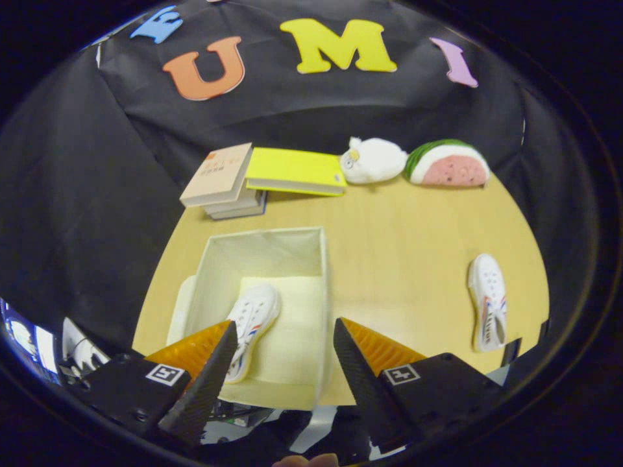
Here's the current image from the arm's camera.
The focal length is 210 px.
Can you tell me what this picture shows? A two-fingered gripper reaches over a wooden table holding various items, with a dark cloth and colorful letters behind it.
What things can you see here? There are books, a white plush toy, a watermelon slice plush, an open box, two white shoes, colorful letters and a gripper.
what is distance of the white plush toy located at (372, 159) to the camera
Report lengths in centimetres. 50.0 centimeters
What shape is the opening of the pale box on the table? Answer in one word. Rectangular
